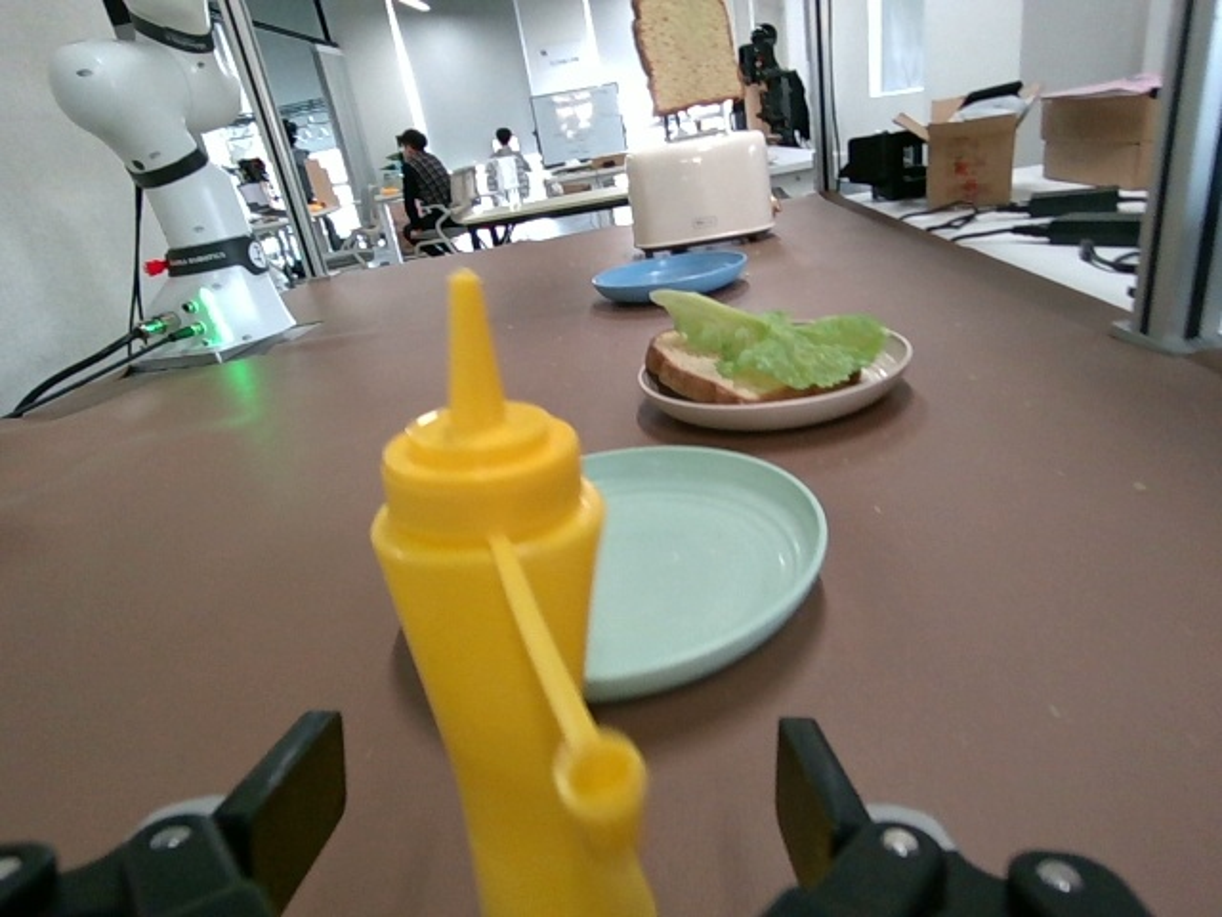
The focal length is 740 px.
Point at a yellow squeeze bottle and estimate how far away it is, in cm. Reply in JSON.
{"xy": [489, 520], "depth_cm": 13.0}
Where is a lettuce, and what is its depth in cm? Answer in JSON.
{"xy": [766, 348], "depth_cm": 51.1}
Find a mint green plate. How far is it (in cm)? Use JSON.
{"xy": [715, 535], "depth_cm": 36.3}
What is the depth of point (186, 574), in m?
0.439
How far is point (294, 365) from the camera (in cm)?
89.8
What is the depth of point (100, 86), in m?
0.856
